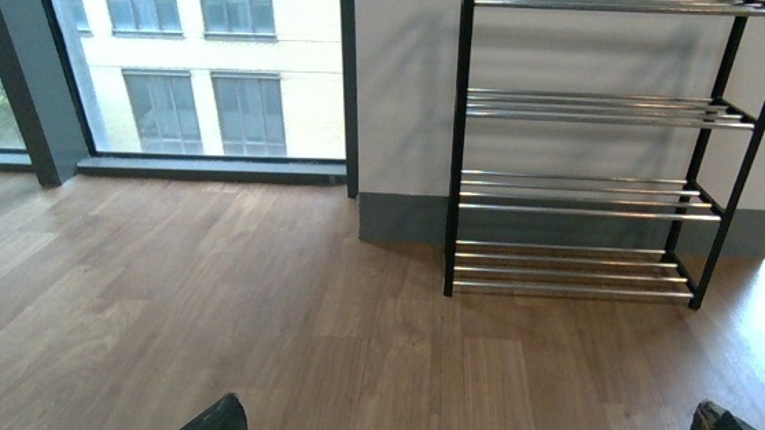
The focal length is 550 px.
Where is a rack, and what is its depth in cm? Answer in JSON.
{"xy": [477, 264], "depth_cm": 116.2}
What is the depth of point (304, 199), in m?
1.474
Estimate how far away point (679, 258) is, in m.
1.151
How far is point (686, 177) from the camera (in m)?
1.101
